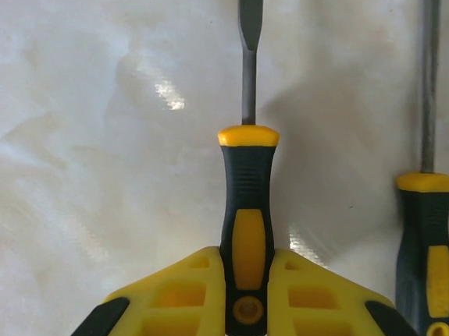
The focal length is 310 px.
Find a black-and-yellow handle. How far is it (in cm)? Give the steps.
Pixel: (248, 145)
Opposite edges: (222, 231), (272, 231)
Apparent size = 272 − 222 = 50 px
Physical size ≈ 1.4 cm
Distance = focal length × physical size ÷ apparent size = 310 × 1.4 ÷ 50 = 8.7 cm
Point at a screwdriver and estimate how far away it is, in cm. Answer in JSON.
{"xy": [425, 273], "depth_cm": 9.4}
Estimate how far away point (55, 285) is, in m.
0.094
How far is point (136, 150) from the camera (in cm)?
9.4
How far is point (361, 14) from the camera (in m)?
0.099
